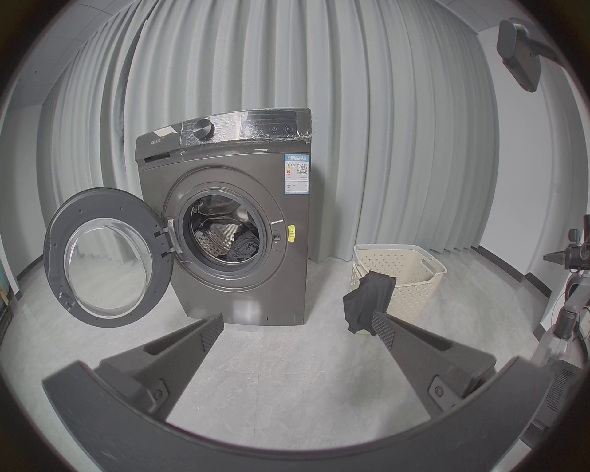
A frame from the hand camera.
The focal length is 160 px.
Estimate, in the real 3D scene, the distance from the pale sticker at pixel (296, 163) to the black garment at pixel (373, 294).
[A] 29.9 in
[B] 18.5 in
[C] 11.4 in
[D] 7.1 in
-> B
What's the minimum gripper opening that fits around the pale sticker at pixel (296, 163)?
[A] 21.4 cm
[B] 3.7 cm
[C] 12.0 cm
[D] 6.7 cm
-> D
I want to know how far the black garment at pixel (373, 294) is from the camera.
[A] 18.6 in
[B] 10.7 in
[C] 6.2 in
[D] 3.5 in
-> A
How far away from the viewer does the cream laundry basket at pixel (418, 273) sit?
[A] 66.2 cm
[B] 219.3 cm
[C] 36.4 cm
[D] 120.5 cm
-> A
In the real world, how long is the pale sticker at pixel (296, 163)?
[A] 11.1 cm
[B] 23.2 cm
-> A
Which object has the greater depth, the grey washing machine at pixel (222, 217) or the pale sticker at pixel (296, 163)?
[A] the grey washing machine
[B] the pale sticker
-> A
